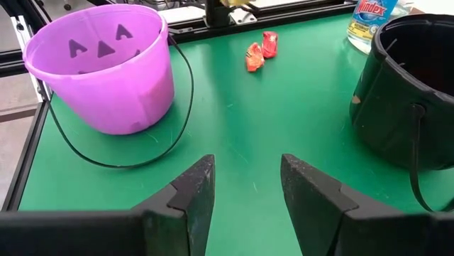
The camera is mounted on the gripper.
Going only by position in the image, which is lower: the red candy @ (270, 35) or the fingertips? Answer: The fingertips are lower in the image.
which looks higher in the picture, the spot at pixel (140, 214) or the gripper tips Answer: The gripper tips are higher in the picture.
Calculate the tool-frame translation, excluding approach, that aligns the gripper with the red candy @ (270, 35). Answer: To line the gripper up with the red candy @ (270, 35) in its own frame, it should move 8.2 centimetres to the right and 6.4 centimetres up.
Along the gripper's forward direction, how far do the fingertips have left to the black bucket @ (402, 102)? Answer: The along-axis distance from the fingertips to the black bucket @ (402, 102) works out to 13.2 centimetres.
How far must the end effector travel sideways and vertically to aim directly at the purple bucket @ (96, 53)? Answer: For the TCP to aim directly at the purple bucket @ (96, 53), the required in-plane correction is 22.5 centimetres to the left and 3.5 centimetres up.
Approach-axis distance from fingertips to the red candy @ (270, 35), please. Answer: The forward distance from the fingertips along the tool axis to the red candy @ (270, 35) is 42.9 centimetres.
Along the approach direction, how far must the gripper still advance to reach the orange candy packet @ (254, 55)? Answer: Along the gripper's pointing direction, the orange candy packet @ (254, 55) lies ahead of the fingertips by 37.0 centimetres.
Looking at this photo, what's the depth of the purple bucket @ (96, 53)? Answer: The camera sees the purple bucket @ (96, 53) at a depth of 37.6 centimetres.
